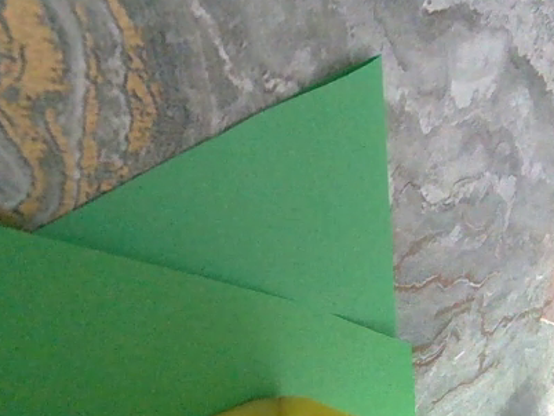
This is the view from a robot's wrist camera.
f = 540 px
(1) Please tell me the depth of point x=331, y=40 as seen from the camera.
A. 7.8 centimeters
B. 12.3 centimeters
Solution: A.
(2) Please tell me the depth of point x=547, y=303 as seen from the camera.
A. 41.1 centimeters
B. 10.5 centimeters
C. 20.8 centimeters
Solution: C.
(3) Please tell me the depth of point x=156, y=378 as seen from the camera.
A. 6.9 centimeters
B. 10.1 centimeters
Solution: A.
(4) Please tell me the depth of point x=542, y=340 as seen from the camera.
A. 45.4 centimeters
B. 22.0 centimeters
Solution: B.
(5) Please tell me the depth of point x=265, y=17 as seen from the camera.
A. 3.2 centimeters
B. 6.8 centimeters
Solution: B.
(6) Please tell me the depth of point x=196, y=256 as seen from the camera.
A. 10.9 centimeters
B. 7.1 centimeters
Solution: B.
